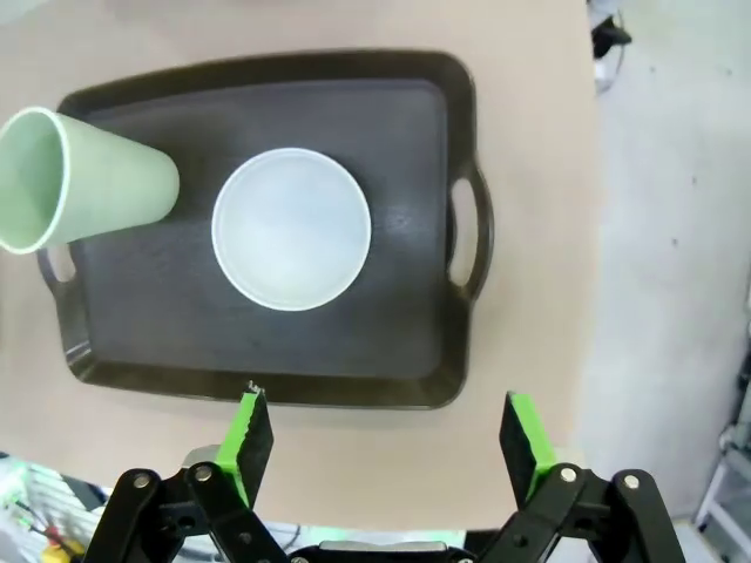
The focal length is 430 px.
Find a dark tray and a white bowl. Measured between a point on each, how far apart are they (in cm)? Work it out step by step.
Dark tray: pixel (153, 317), depth ~ 35.7 cm
White bowl: pixel (290, 222), depth ~ 32.7 cm
Offset in the image plane ~ 16.1 cm
Depth offset = 35.7 - 32.7 = 3.0 cm
Straight-line distance = sqrt(offset in the image plane**2 + depth offset**2) = sqrt(16.1**2 + 3.0**2) = 16.4 cm
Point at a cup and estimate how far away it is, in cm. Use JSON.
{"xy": [76, 181], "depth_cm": 18.6}
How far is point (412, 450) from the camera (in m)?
0.378
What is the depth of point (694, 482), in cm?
140.6
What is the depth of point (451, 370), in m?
0.348
